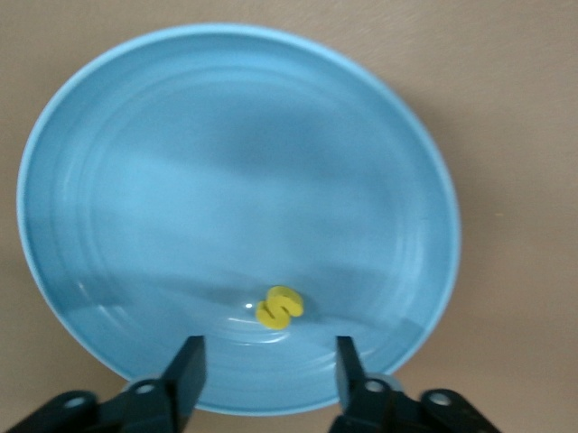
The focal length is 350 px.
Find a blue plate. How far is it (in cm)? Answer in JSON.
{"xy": [136, 180], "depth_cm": 16.4}
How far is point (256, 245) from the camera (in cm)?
17.7
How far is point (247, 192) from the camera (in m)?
0.166
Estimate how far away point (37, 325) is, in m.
0.210
